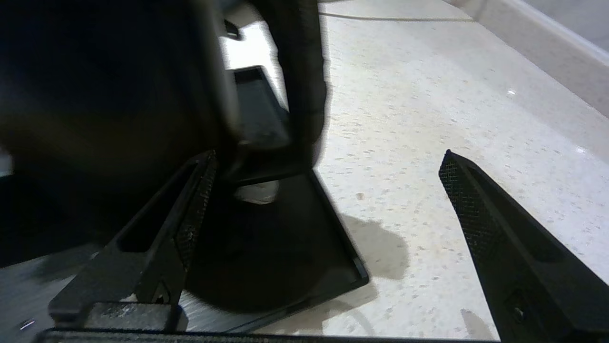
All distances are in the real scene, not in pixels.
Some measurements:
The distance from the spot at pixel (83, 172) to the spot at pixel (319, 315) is 16.3 cm.
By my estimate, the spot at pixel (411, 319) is 20.3 cm from the camera.
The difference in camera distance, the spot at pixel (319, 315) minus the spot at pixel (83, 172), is 3.9 cm.
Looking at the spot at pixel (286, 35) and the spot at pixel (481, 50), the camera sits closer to the spot at pixel (286, 35).
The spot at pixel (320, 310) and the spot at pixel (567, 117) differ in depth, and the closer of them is the spot at pixel (320, 310).
